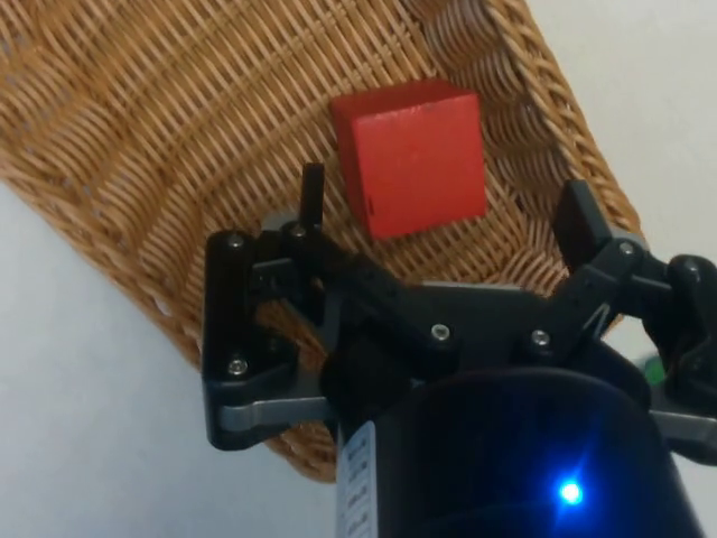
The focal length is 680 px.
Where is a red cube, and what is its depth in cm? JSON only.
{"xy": [409, 137], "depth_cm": 25.7}
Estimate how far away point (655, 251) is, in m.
0.38
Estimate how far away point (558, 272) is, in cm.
33.5
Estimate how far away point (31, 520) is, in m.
0.39
